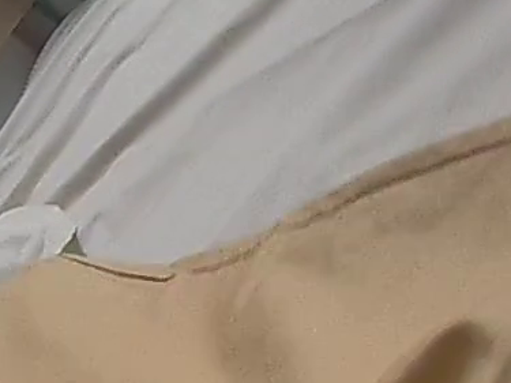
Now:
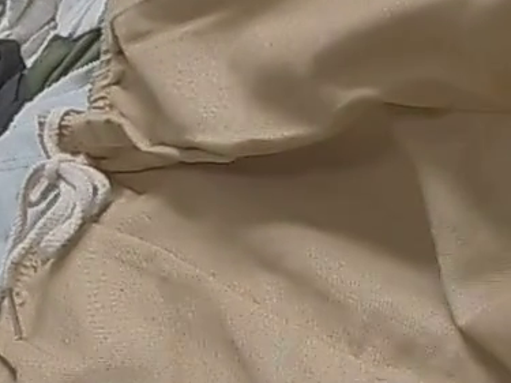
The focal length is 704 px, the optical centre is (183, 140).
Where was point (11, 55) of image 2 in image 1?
out of view
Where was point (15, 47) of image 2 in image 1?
out of view
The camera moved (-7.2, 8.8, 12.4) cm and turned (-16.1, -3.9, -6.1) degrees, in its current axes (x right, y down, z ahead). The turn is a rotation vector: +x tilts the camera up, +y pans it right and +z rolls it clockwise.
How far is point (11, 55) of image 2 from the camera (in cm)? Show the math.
Same point in image 1: out of view, so can't triangulate
Depth ≈ 49.1 cm
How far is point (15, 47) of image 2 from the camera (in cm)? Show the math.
Same point in image 1: out of view, so can't triangulate
Depth ≈ 49.4 cm
